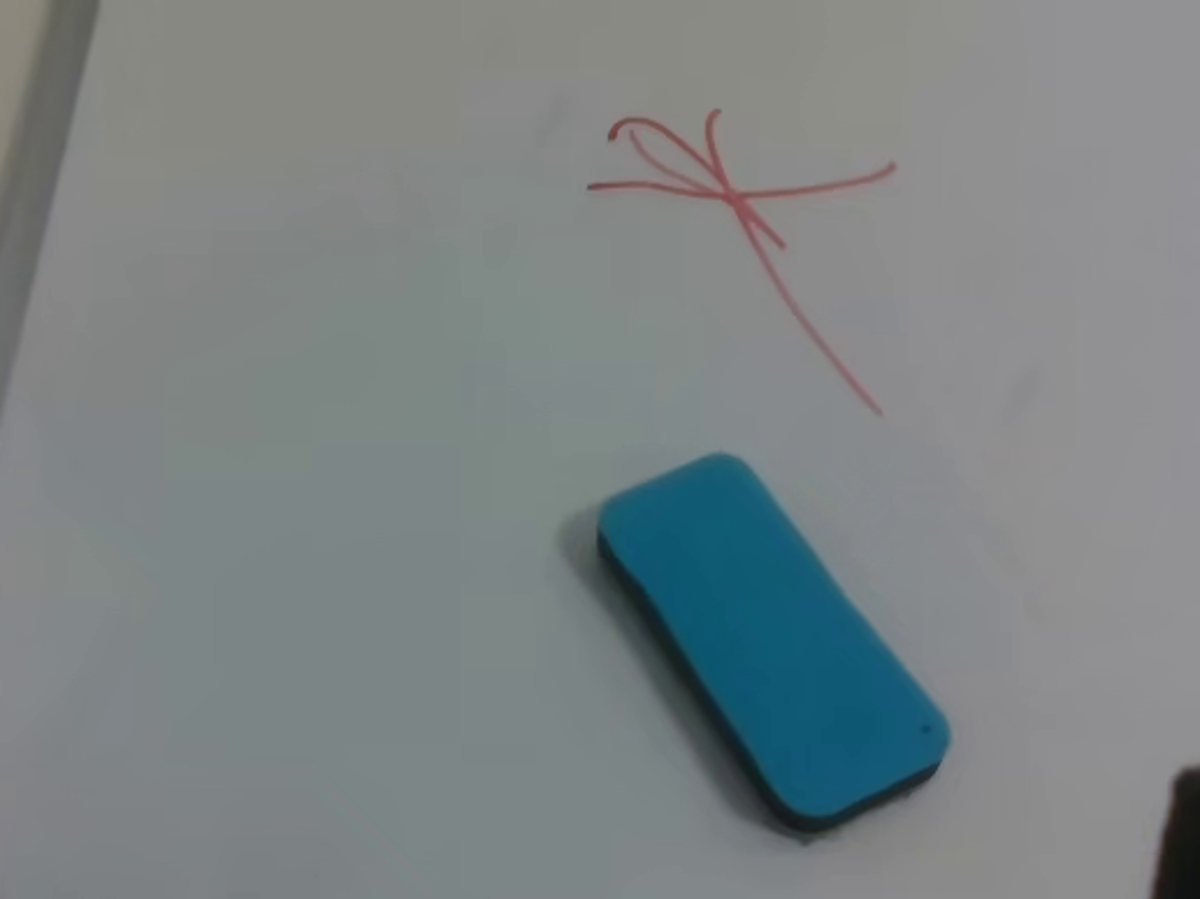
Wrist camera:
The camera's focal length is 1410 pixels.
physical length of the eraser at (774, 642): 4.1 inches
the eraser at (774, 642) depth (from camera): 14.5 inches
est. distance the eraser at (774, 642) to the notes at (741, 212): 6.0 inches
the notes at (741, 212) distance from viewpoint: 17.7 inches
